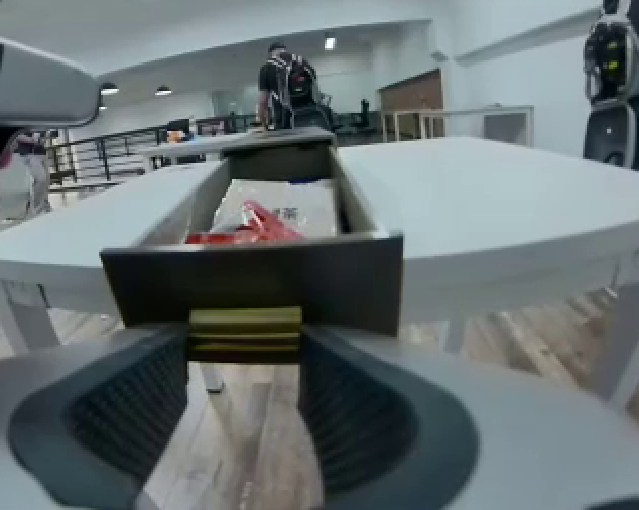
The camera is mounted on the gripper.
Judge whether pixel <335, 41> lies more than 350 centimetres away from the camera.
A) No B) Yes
B
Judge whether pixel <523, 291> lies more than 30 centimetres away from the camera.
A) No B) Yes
A
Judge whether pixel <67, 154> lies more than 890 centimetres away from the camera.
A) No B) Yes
A
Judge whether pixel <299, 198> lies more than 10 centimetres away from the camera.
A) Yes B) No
A
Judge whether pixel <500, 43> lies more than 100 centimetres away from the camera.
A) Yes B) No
A
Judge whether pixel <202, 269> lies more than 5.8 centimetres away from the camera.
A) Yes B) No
A
